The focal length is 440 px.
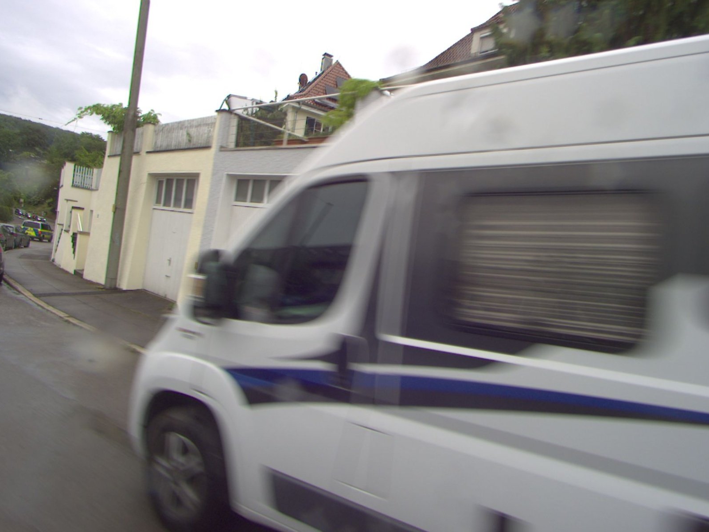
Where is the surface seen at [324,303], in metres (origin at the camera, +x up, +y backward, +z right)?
(-0.17, -2.09, -0.14)

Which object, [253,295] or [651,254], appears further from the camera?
[253,295]

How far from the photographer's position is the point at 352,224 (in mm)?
3005

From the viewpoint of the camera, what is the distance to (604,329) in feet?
4.87

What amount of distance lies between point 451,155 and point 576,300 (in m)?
0.72

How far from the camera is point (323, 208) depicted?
2551 millimetres

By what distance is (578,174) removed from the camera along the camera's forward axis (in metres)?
1.45

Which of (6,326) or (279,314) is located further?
(6,326)

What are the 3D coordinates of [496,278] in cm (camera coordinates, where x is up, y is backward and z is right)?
(-5, -172, 56)

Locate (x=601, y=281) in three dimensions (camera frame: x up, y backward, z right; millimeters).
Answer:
(-55, -1640, 923)

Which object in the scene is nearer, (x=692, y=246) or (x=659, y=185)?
(x=692, y=246)

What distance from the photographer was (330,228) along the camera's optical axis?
2852 mm

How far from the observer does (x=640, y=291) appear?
57.8 inches

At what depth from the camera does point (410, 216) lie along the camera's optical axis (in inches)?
73.0

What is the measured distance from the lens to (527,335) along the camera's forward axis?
1.58 meters

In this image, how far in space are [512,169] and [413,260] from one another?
50 cm

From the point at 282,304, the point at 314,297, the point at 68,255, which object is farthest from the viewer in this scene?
the point at 68,255

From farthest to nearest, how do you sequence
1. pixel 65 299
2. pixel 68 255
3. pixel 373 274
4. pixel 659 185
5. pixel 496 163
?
1. pixel 68 255
2. pixel 65 299
3. pixel 373 274
4. pixel 496 163
5. pixel 659 185

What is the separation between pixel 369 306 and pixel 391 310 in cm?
11

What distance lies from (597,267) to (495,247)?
39 cm

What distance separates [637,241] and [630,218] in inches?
4.7

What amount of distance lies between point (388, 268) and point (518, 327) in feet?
1.82

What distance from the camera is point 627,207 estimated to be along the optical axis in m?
1.42
